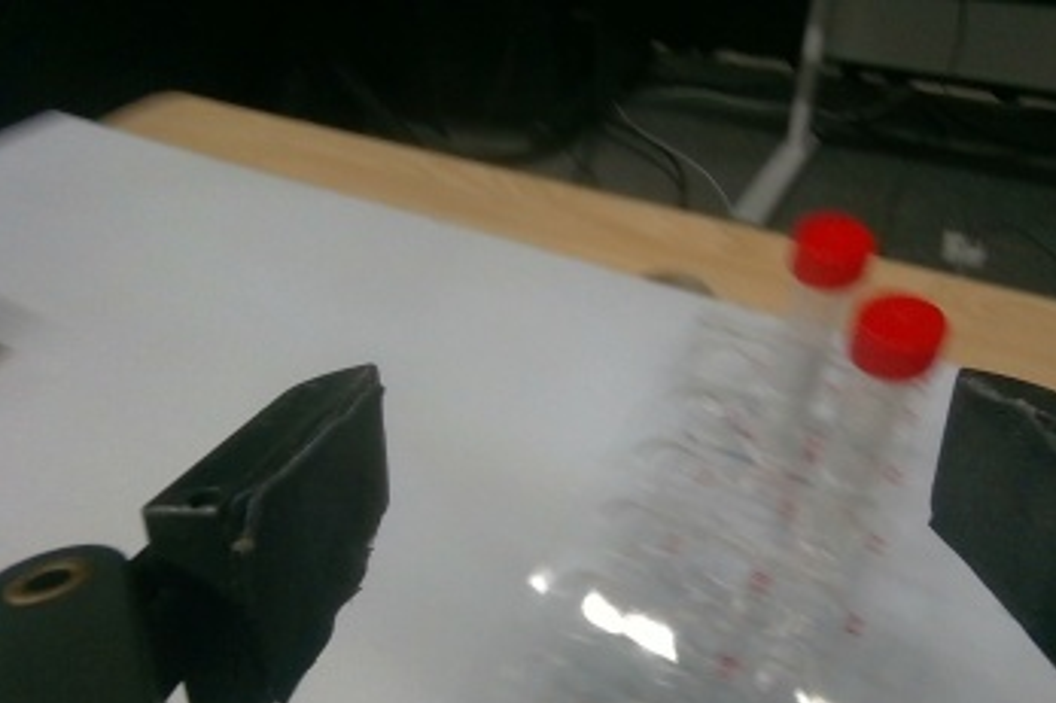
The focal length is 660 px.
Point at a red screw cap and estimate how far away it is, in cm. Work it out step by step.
Position in the image: (832, 251)
Endpoints: (795, 249), (871, 249)
Apparent size = 871 − 795 = 76 px
Physical size ≈ 1.9 cm
Depth = focal length × physical size / apparent size = 660 × 1.9 / 76 = 16.5 cm
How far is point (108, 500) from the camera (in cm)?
27.9
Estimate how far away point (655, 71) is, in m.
2.027
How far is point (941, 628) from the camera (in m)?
0.226
